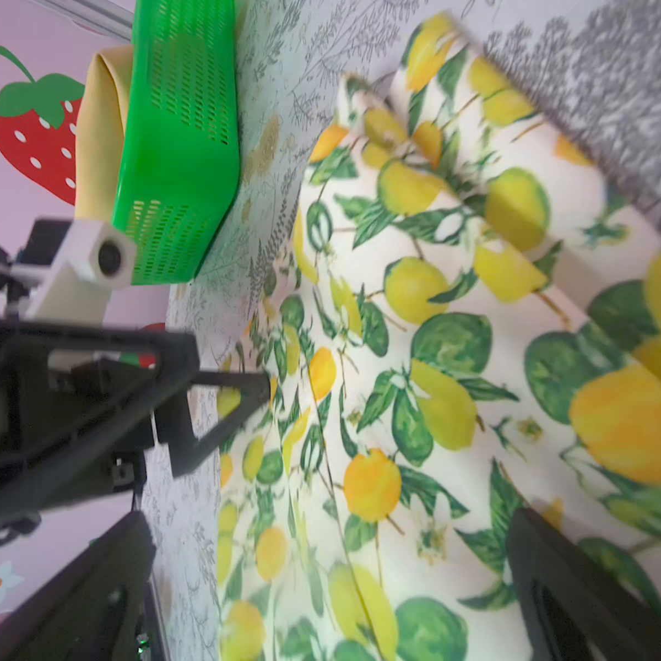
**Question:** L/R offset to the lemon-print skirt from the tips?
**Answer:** 4.5 cm to the right

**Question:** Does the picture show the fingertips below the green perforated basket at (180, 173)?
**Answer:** Yes

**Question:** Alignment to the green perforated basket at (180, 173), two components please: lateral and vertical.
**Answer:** 12.1 cm to the left, 5.2 cm up

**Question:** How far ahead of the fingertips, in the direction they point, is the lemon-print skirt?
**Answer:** 1.8 cm

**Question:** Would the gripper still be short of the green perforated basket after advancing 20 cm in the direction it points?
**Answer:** Yes

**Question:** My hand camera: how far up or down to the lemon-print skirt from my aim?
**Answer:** 3.7 cm up

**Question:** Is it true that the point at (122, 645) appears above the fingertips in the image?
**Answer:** No

